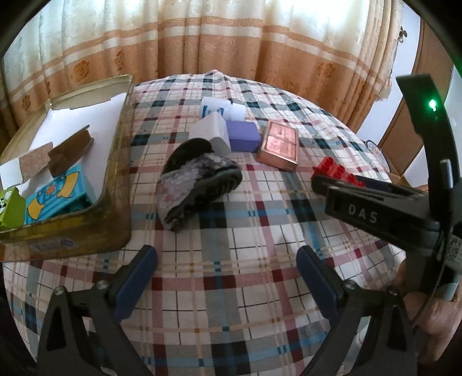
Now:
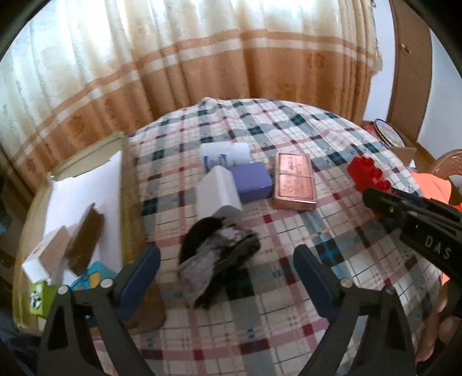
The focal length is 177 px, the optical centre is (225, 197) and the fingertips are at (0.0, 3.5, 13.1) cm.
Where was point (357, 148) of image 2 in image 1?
[343, 141]
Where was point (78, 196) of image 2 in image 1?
[72, 124]
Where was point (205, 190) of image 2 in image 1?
[199, 127]
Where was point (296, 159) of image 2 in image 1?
[286, 129]
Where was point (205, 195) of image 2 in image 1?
[198, 131]
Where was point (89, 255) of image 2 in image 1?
[70, 163]
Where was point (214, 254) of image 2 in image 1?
[197, 172]
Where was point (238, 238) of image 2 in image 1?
[223, 163]
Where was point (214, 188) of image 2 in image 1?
[208, 126]
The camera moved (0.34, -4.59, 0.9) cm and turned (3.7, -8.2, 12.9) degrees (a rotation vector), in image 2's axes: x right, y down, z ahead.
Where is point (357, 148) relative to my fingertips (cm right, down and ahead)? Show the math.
Match in image 1: (343, 141)
Lens distortion: too large to triangulate
Estimated depth ≈ 18.9 cm
Right of the camera ≈ 18.5 cm
Down from the camera ≈ -6.8 cm
From the fingertips = (right, down, depth) − fingertips = (18.5, -6.8, 18.9) − (0.0, 3.5, 13.1) = (18.5, -10.3, 5.8) cm
Between the fingers? no
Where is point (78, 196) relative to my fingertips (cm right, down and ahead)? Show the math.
Match in image 1: (72, 124)
Lens distortion: too large to triangulate
Estimated depth ≈ 21.2 cm
Right of the camera ≈ -23.6 cm
Down from the camera ≈ -0.1 cm
From the fingertips = (right, down, depth) − fingertips = (-23.6, -0.1, 21.2) − (0.0, 3.5, 13.1) = (-23.6, -3.6, 8.1) cm
Between the fingers? no
